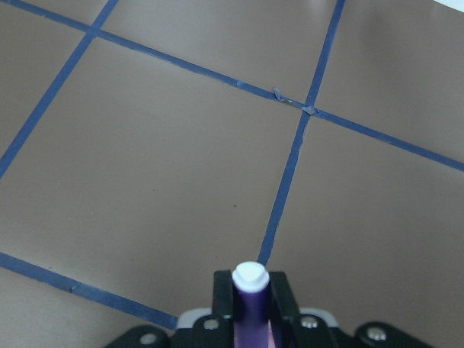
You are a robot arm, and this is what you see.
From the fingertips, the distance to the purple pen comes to 22 mm.
